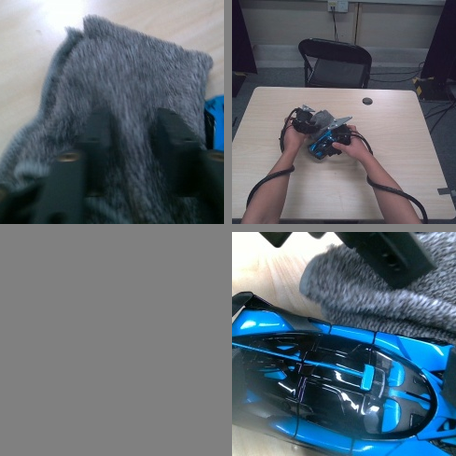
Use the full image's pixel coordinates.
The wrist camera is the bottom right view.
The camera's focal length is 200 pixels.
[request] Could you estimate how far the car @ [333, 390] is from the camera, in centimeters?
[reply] 9 centimeters
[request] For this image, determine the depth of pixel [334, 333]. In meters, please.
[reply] 0.11 meters
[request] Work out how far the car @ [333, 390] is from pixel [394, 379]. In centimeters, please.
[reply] 3 centimeters
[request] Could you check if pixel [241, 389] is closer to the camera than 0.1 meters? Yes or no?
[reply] Yes
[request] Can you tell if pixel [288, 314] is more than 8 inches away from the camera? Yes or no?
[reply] No
